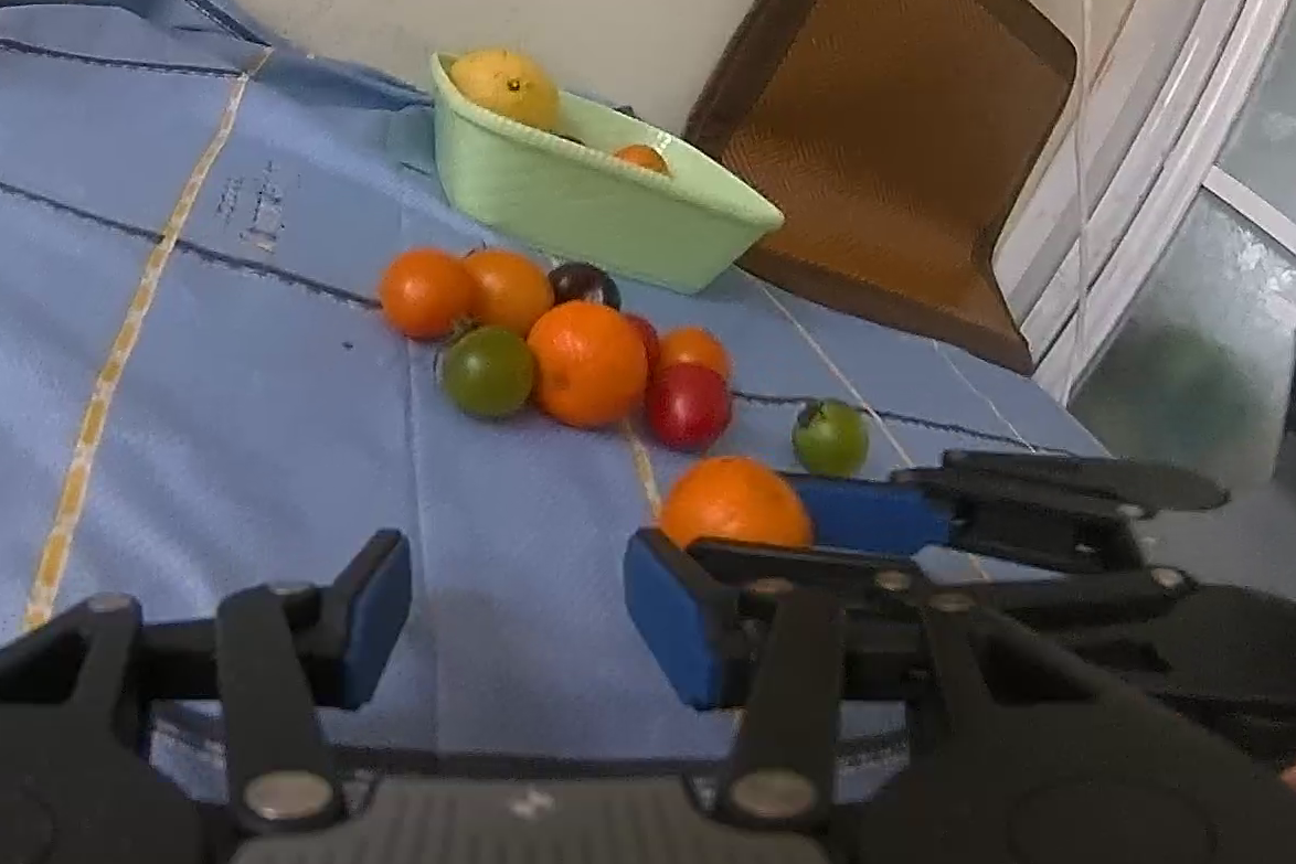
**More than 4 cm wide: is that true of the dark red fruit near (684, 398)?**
no

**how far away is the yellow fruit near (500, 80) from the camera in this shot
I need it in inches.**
16.4 in

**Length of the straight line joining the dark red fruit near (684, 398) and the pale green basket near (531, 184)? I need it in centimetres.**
12.8 cm

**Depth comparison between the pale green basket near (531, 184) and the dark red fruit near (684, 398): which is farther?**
the pale green basket

